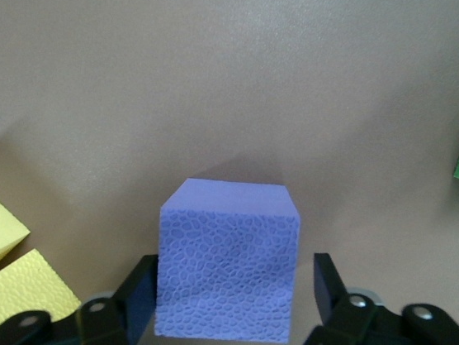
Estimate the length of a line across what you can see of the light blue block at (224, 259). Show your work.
Real size ≈ 5.9 cm
Opposite edges: (160, 256), (295, 264)
Size in the image = √((295 − 160)² + (264 − 256)²) = 135 px
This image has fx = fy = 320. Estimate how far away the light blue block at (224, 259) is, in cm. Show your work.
Distance from the camera = focal length × real size / size in the image = 320 × 5.9 / 135 = 14.0 cm
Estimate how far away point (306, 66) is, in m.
0.185
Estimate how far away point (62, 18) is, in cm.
18.0
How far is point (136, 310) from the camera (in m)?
0.125
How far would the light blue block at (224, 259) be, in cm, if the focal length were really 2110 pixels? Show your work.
Distance from the camera = focal length × real size / size in the image = 2110 × 5.9 / 135 = 92.2 cm
